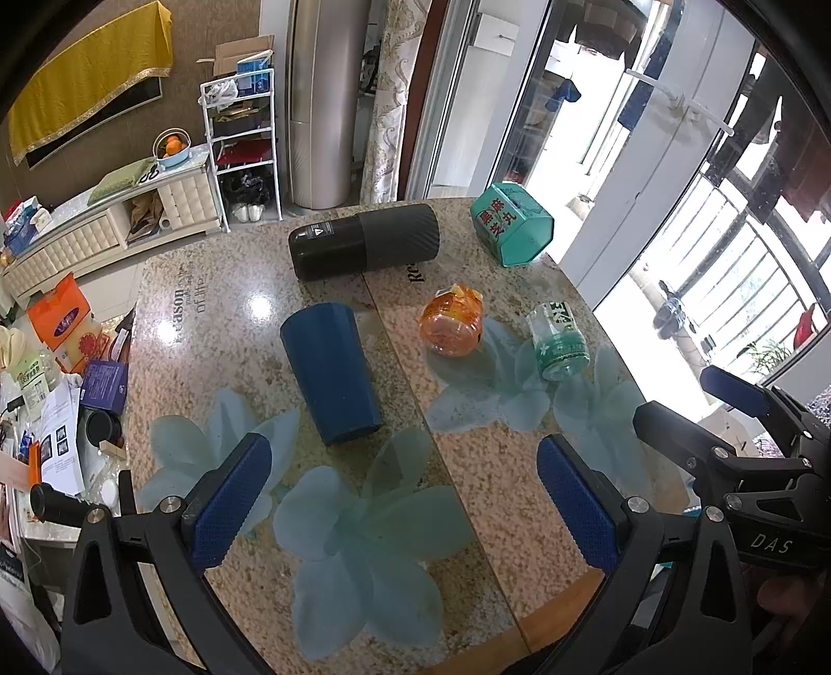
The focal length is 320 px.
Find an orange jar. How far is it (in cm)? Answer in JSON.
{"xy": [452, 327], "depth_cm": 31.5}
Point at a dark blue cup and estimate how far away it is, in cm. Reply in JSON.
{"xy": [331, 374], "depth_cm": 26.0}
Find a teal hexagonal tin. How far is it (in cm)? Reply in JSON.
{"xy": [511, 225], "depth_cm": 39.7}
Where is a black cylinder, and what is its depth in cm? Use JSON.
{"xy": [363, 242], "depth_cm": 35.1}
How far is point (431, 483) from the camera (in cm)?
28.3
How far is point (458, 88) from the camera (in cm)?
115.9
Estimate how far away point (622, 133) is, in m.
1.616
